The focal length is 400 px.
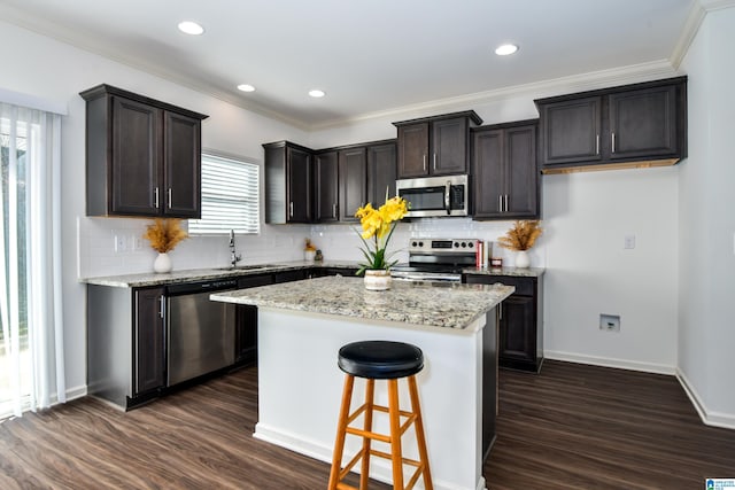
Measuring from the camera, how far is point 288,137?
17.1 ft

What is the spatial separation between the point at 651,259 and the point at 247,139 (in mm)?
4291

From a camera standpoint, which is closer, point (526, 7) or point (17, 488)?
point (17, 488)

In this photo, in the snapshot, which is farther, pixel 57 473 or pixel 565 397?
pixel 565 397

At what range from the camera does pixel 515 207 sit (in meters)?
3.89

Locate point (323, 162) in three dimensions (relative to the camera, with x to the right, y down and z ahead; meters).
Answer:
(-0.57, -1.06, 5.10)

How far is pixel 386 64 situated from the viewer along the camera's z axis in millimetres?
3559

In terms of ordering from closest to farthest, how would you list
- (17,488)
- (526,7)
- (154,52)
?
(17,488)
(526,7)
(154,52)

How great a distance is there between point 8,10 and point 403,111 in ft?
11.7

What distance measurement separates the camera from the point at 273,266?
4293mm

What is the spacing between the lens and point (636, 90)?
327 centimetres

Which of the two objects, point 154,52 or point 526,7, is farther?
point 154,52

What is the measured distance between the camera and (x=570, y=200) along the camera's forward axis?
391 cm

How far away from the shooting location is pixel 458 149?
13.4ft

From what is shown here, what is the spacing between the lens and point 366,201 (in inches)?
188

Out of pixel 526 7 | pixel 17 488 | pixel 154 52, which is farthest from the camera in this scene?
pixel 154 52

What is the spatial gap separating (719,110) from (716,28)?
544 mm

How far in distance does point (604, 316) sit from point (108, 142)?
178 inches

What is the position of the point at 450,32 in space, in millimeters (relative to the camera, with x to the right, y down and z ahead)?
(629, -1605, 3000)

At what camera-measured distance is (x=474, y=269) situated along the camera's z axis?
3.93 m

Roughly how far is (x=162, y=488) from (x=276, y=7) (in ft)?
9.52

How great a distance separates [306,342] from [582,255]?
2955 mm

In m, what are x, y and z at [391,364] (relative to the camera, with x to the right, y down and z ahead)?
(0.09, 0.48, 1.58)
